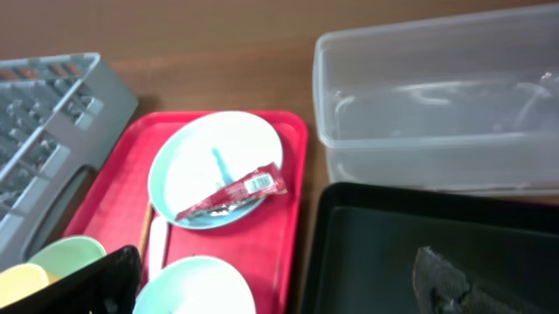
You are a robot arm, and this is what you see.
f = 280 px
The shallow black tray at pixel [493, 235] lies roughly 287 millimeters from the fingertips.
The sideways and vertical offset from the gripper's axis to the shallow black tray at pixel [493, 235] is 215 millimeters right and 116 millimeters down.
